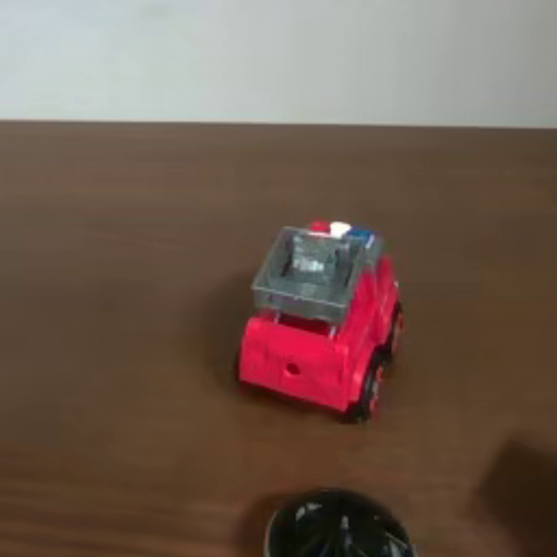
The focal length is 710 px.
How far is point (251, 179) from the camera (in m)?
0.525
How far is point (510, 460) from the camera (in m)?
0.299
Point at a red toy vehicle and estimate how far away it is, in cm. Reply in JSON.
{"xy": [323, 327], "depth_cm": 29.9}
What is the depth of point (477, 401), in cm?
32.8
